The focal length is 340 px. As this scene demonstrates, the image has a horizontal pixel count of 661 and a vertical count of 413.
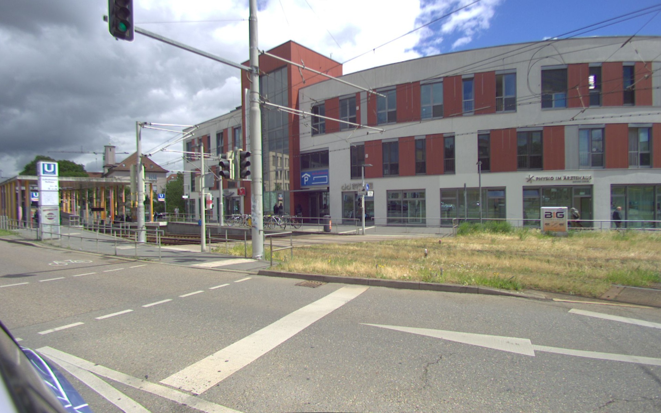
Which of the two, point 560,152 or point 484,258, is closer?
point 484,258

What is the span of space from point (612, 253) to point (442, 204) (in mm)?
15030

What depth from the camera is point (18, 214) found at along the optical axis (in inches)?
1405

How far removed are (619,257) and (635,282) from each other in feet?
13.5

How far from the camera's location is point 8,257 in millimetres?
12245

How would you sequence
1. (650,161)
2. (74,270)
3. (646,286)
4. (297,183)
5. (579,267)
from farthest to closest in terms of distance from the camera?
(297,183) → (650,161) → (74,270) → (579,267) → (646,286)

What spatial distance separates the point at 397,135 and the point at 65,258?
21.6m

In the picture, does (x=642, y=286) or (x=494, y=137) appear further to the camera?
(x=494, y=137)

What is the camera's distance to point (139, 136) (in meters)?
17.2

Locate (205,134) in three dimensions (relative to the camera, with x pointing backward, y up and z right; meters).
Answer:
(-43.65, 8.76, -15.26)

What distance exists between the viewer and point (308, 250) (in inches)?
533

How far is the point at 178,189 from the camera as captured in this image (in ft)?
220

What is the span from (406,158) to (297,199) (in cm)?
1076

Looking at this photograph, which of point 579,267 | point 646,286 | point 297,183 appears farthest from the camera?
point 297,183

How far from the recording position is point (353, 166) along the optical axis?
1120 inches

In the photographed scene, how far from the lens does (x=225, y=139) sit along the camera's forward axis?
132 ft

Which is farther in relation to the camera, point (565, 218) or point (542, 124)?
point (542, 124)

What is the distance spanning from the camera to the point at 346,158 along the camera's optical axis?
93.9ft

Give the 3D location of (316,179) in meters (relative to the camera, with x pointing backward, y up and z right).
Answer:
(-30.61, 2.25, -0.83)

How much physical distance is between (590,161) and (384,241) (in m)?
17.2

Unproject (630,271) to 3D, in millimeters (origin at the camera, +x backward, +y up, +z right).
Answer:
(-7147, -1329, 6357)

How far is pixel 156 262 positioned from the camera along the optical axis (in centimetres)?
1044

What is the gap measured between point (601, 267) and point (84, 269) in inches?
523
